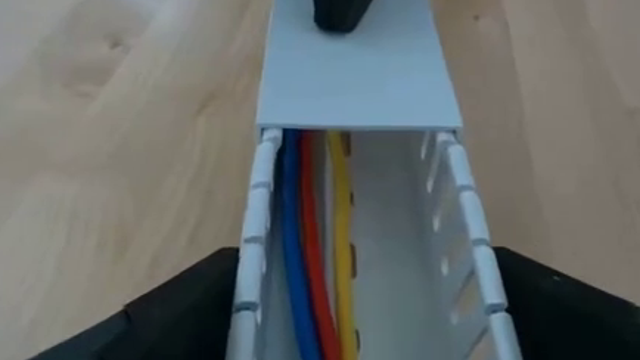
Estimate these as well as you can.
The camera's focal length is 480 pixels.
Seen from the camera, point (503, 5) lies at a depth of 24.7 cm.
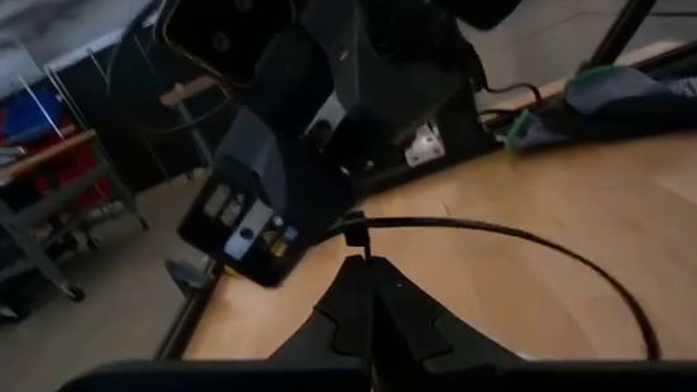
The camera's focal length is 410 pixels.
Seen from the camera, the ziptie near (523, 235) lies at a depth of 36.4 cm.
